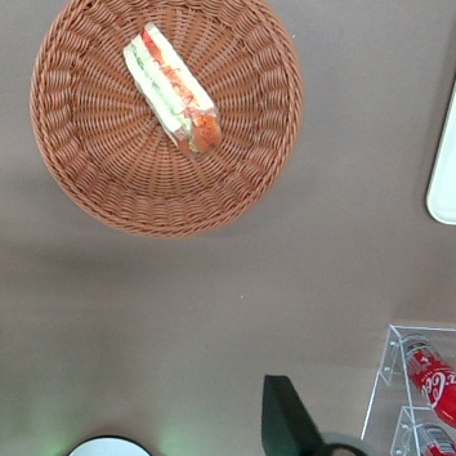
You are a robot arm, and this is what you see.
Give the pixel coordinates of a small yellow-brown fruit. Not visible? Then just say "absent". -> absent
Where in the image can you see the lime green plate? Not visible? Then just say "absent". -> absent
